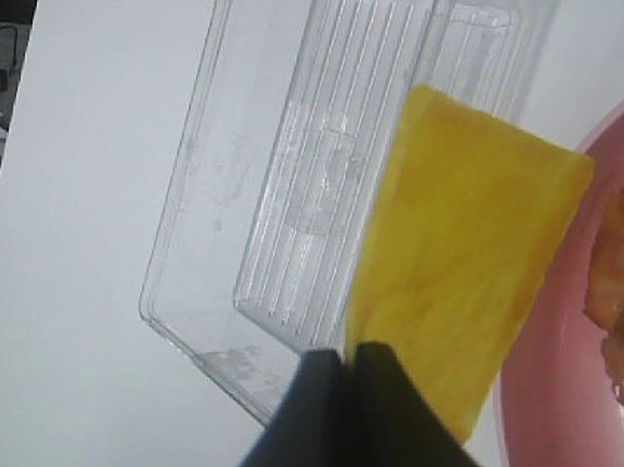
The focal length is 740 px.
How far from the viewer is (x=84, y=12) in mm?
560

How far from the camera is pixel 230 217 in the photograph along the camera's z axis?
39.2cm

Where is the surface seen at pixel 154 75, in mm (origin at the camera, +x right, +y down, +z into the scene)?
(-102, -102, 476)

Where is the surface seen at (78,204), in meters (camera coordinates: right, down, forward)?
(-0.169, -0.022, 0.543)

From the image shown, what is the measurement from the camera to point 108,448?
1.584 ft

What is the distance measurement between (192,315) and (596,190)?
0.232 metres

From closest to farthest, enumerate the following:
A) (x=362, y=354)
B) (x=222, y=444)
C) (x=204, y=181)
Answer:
(x=362, y=354) < (x=204, y=181) < (x=222, y=444)

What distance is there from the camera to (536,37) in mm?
269

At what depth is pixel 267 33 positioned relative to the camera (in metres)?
0.386

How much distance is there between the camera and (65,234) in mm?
553

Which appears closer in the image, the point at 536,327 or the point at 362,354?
the point at 362,354

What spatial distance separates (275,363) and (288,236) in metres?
0.061

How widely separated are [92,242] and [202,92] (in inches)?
8.56

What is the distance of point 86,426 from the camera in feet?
1.663

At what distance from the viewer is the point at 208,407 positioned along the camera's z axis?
0.404 m

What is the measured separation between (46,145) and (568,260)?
0.472m

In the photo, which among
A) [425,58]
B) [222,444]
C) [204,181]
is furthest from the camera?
[222,444]

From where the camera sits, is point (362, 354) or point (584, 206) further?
point (584, 206)

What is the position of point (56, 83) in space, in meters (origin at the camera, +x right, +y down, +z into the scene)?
(-0.201, -0.119, 0.586)

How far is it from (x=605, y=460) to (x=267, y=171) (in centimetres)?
21.2

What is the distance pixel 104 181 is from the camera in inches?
20.33

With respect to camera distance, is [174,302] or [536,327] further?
[174,302]

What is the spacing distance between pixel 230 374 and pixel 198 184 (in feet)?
0.322
